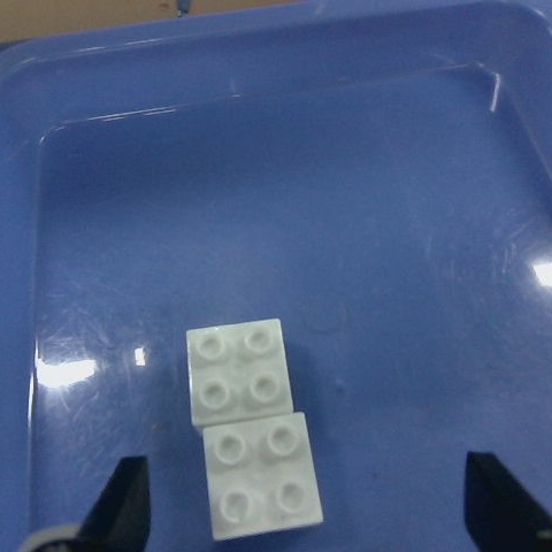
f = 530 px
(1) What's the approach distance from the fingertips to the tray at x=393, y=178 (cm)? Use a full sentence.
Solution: The remaining forward travel before the fingers are even with the tray at x=393, y=178 is 8.1 centimeters.
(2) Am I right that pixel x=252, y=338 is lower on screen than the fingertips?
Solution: No.
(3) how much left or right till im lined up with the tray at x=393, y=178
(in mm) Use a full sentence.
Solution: The lateral shift required before the jaws line up with the tray at x=393, y=178 is 43 millimeters right.
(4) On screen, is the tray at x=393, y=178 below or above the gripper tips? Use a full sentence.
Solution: In the photo, the tray at x=393, y=178 is above the gripper tips.
